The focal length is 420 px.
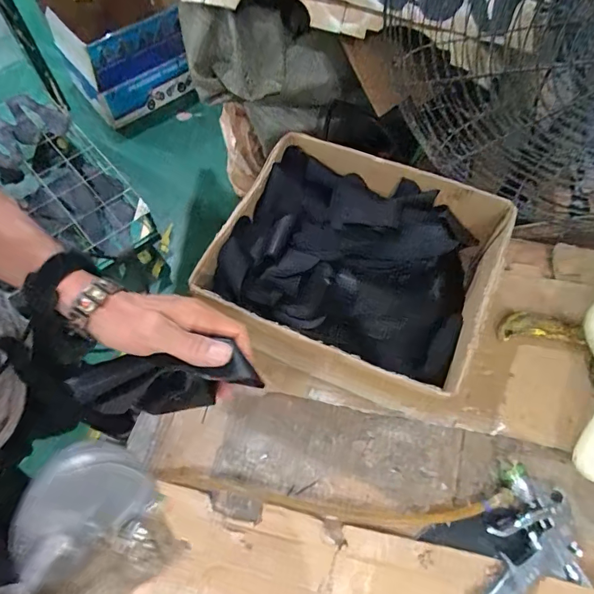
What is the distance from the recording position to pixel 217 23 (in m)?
0.841

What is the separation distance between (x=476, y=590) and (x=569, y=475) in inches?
7.25

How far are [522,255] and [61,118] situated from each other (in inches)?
62.05

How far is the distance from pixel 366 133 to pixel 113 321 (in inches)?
31.92

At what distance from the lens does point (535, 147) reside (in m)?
0.711

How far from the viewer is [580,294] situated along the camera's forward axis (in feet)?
2.092

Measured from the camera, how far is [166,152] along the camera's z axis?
1.836 metres

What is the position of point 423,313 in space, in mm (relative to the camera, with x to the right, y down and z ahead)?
(153, 20, 513)

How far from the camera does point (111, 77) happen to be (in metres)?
1.638

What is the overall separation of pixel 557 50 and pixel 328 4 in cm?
40.0

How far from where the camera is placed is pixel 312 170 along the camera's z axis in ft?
2.004

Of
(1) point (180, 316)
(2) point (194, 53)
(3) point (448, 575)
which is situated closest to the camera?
(1) point (180, 316)

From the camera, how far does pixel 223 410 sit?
56.7 cm

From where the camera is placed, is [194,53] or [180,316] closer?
[180,316]

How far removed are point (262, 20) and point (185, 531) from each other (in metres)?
0.904

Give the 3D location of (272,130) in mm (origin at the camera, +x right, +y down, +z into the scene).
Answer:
(-67, -457, 1169)

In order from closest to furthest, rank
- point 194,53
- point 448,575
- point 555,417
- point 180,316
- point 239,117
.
1. point 180,316
2. point 448,575
3. point 555,417
4. point 194,53
5. point 239,117

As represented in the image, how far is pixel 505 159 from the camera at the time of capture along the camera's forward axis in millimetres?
730

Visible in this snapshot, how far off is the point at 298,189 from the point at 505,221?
0.268m

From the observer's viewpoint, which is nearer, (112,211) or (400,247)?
(400,247)

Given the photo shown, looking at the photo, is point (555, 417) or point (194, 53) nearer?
point (555, 417)

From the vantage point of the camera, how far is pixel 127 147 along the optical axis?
1.857 metres

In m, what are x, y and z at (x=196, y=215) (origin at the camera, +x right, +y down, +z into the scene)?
(-0.433, -0.348, 1.824)
